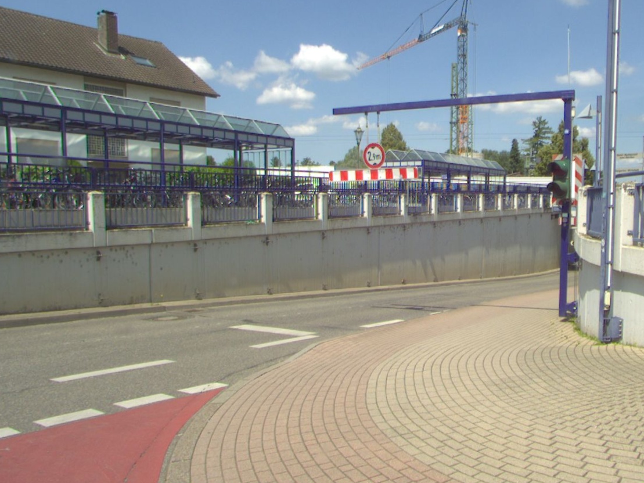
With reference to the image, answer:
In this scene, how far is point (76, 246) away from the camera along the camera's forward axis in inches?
516

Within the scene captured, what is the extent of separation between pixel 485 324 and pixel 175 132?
11.3 m

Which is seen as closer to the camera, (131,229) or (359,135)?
(131,229)

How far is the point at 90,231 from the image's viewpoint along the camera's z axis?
1332cm

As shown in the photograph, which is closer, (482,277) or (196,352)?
(196,352)

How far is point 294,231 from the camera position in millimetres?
18158

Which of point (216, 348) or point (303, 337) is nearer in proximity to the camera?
point (216, 348)

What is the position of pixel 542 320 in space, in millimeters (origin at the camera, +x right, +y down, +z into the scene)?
(4740, 1632, 11737)

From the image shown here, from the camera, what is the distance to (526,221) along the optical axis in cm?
3466

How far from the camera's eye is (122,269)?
14020 mm

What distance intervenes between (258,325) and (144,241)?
415 centimetres

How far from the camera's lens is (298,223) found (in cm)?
1825

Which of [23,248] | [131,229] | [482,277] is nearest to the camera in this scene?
[23,248]

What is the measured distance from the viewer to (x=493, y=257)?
30586mm

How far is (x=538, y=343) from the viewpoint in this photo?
806 cm

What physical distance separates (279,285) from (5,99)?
818cm

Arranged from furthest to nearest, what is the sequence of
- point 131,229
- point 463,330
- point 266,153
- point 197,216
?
point 266,153, point 197,216, point 131,229, point 463,330

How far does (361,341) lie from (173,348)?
9.52ft

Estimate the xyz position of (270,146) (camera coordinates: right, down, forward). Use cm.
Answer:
(-191, -353, 2266)

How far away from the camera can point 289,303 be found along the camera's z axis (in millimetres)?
16547

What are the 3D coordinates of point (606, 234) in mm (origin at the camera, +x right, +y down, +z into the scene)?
(3863, -86, 7285)

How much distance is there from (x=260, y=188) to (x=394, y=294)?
6.01 metres

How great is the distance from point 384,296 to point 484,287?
24.5ft
